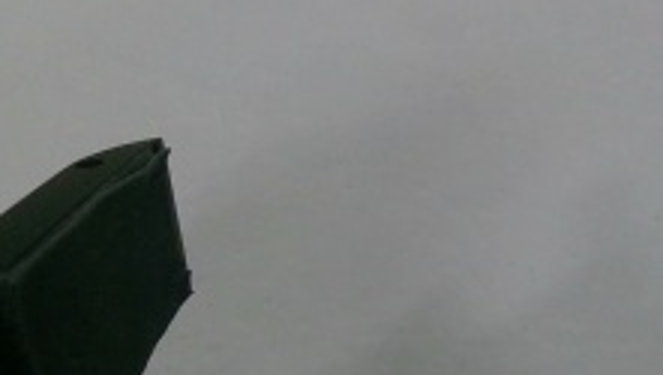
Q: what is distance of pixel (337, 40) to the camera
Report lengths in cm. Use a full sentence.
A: In camera coordinates, pixel (337, 40) has a depth of 18.9 centimetres.
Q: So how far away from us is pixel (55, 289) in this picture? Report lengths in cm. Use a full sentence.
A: The distance from the camera to pixel (55, 289) is 7.3 centimetres.
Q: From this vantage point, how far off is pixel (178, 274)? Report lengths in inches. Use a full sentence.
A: The distance from the camera to pixel (178, 274) is 4.0 inches.
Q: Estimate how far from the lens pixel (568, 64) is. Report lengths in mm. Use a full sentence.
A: Along the camera's viewing axis, pixel (568, 64) is 171 millimetres out.
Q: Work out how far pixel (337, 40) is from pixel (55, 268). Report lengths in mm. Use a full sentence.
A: The straight-line distance between pixel (337, 40) and pixel (55, 268) is 130 millimetres.
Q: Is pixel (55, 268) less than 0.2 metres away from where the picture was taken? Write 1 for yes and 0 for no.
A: 1
